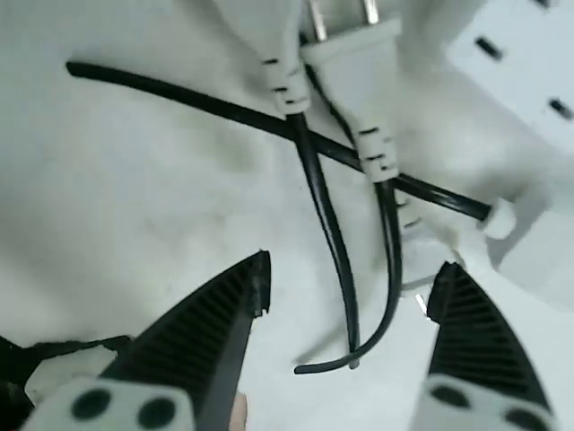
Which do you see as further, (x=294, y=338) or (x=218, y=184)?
(x=294, y=338)

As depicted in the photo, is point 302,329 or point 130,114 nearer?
point 130,114

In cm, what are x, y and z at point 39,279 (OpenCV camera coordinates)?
(-10.8, 3.1, 18.3)

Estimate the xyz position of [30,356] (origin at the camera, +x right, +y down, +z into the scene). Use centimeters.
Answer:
(-13.5, 7.9, 21.9)

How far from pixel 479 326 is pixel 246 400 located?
15.9cm

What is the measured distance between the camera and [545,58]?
0.293 feet

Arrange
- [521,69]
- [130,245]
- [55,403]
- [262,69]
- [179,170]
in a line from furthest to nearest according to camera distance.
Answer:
1. [130,245]
2. [179,170]
3. [262,69]
4. [521,69]
5. [55,403]

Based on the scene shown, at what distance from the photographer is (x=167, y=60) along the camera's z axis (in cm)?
11.8

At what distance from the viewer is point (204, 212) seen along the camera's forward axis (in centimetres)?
14.9

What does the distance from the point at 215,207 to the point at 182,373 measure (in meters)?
0.072

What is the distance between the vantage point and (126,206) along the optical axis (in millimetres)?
152

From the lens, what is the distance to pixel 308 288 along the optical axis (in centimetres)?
16.4

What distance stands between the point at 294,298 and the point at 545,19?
0.406 feet

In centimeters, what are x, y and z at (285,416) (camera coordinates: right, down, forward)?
(0.2, 11.2, 22.2)

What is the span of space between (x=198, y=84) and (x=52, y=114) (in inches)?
2.03

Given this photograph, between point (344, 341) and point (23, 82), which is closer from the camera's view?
point (23, 82)

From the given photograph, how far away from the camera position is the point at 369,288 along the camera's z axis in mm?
160

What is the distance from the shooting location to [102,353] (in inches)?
7.94

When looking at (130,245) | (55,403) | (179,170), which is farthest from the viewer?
(130,245)

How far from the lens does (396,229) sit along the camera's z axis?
13.4 cm

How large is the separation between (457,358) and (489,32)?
2.72 inches

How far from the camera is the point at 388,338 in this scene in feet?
0.574

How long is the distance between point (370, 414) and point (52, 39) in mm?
211
